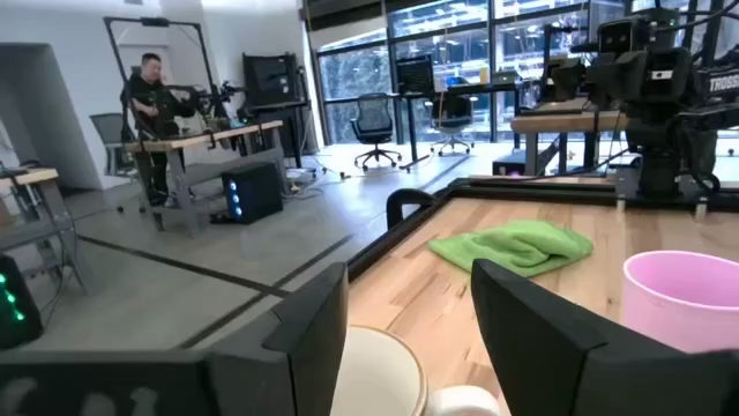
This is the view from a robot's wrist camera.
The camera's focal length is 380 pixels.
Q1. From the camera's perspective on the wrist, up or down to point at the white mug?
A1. down

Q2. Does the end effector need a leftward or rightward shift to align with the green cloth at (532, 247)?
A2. right

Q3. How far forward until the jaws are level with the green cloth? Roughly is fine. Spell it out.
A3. three hundred twenty-seven millimetres

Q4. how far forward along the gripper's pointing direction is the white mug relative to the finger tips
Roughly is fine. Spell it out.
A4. forty-seven millimetres

